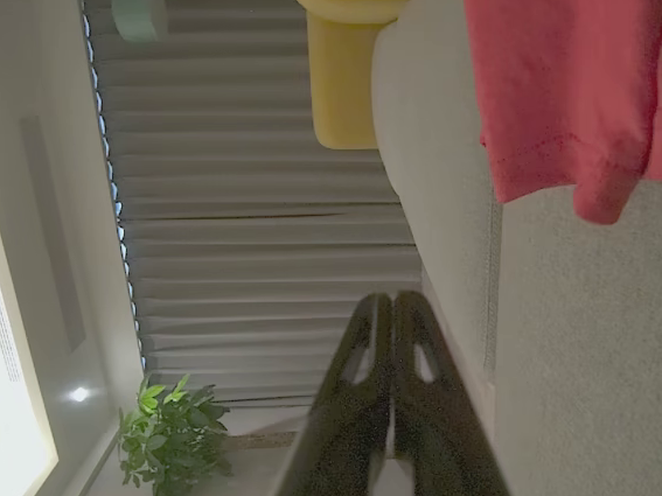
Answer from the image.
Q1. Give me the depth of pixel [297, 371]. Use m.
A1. approx. 4.43 m

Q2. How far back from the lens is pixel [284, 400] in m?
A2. approx. 4.52 m

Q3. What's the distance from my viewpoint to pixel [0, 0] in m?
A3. approx. 3.34 m

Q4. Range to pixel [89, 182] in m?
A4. approx. 4.00 m

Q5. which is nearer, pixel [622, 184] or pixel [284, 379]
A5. pixel [622, 184]

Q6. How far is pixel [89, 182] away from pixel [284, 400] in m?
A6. approx. 2.11 m

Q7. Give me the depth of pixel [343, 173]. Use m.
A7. approx. 3.95 m

